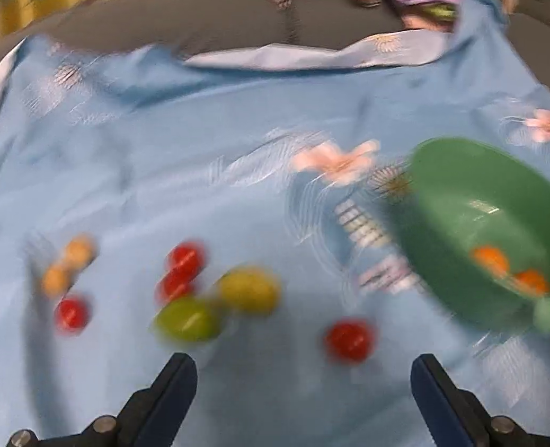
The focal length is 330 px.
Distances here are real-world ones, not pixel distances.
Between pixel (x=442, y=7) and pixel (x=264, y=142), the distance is 552 mm.
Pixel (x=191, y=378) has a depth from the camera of 100 mm.
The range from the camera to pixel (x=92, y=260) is 261 mm.
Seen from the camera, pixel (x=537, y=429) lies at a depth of 145 mm.
